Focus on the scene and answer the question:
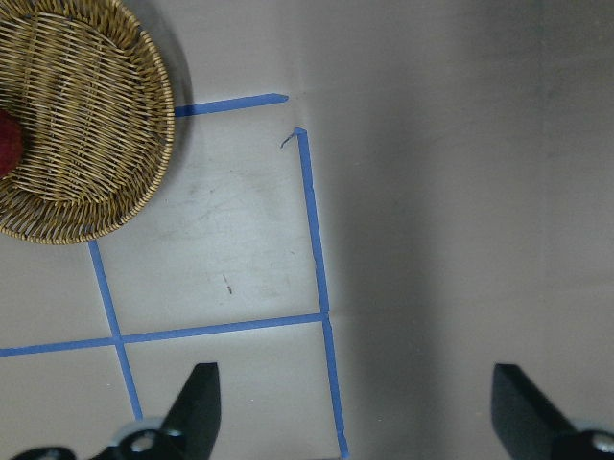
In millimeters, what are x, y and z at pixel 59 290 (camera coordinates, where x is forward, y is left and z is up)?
(495, 283, -68)

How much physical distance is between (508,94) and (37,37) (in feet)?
1.470

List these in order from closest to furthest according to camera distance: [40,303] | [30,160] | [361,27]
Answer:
[361,27]
[30,160]
[40,303]

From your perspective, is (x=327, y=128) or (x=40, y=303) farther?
(x=40, y=303)

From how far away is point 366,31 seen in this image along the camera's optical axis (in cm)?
41.6

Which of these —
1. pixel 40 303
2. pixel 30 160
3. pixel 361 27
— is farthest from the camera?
pixel 40 303

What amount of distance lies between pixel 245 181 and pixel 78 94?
17.8 cm

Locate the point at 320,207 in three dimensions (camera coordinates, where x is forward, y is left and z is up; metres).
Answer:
(0.466, -0.006, 0.023)

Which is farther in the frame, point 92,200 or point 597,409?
point 597,409

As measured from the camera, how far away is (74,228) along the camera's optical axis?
44.6 cm

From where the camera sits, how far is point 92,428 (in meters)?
0.547

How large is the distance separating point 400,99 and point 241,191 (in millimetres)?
183

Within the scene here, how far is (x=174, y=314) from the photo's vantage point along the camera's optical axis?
0.502 metres

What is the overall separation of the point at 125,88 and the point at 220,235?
6.67 inches

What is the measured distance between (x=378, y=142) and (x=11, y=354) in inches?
19.01

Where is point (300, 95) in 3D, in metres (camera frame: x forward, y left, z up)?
(0.433, 0.014, 0.130)

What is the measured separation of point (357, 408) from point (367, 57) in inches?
15.55

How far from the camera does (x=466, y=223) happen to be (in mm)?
469

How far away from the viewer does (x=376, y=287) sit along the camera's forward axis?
491 mm

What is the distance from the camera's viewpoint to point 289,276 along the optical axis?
488 mm

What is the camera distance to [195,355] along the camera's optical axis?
517 millimetres

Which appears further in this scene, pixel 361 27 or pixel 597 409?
pixel 597 409

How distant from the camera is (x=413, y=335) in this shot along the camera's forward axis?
0.508m
